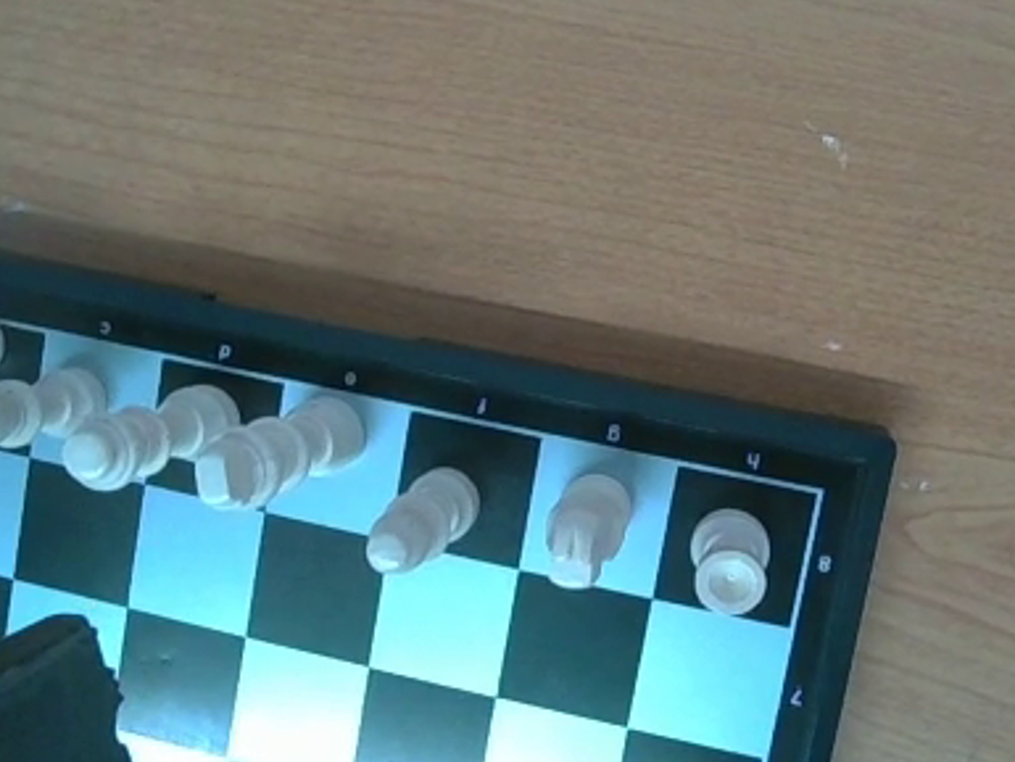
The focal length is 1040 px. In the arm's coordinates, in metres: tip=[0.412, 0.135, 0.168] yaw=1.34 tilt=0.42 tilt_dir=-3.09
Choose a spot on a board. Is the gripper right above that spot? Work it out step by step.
Board: at (460, 758)
Where the gripper would land: (697, 453)
Offset right in the picture ≈ -0.056 m
Offset up in the picture ≈ -0.075 m
Picture right, in the arm's axes = (cos(yaw), sin(yaw)) = (cos(1.34), sin(1.34)) = (0.229, 0.973)
Picture up, in the arm's axes = (-sin(yaw), cos(yaw)) = (-0.973, 0.229)
Move = offset right × picture right + offset up × picture up = -0.056 × (0.229, 0.973) + (-0.075) × (-0.973, 0.229) = (0.060, -0.072) m
Goal = tip + move = (0.412, 0.135) + (0.060, -0.072) = (0.472, 0.063) m
Length of the move = √(0.060² + (-0.072)²) = 0.094 m
Lined up (within 0.02 m)? 0.094 ≥ 0.02, so no
